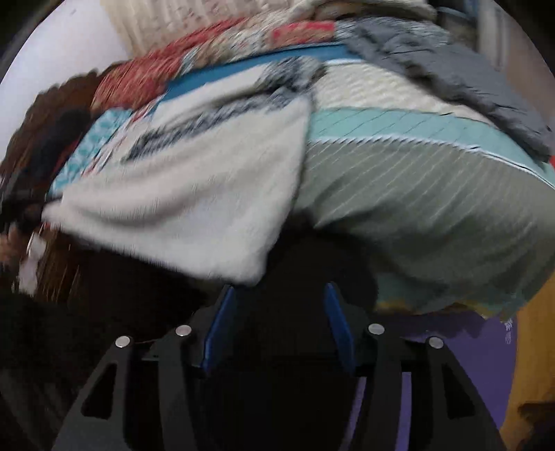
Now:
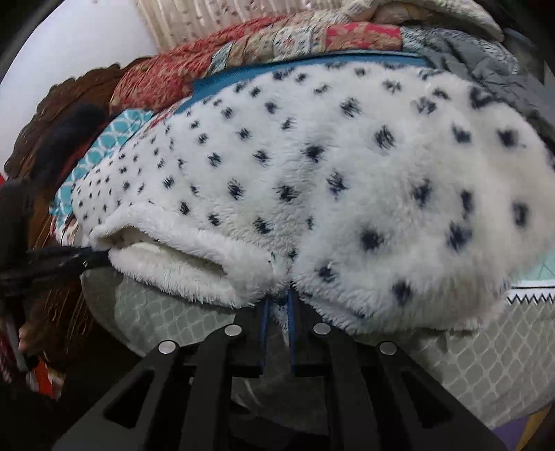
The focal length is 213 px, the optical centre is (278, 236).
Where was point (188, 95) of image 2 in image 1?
[162, 94]
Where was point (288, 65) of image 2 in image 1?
[242, 63]
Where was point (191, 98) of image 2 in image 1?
[165, 96]
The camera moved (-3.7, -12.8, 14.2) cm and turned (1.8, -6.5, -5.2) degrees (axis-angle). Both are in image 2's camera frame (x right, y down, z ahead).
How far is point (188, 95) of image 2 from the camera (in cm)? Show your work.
Match in image 1: (162, 94)
Lens distortion: too large to triangulate
Estimated depth ≈ 69.0 cm
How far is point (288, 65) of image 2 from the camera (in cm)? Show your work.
Match in image 1: (242, 63)
Lens distortion: too large to triangulate
Estimated depth ≈ 49.2 cm
